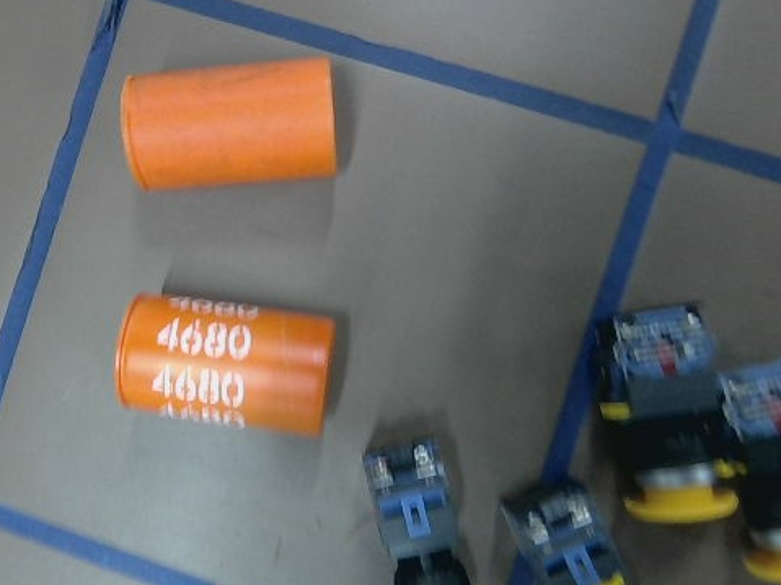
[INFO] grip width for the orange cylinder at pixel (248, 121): 44 mm
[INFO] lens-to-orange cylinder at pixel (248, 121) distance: 286 mm
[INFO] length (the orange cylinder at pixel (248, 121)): 80 mm
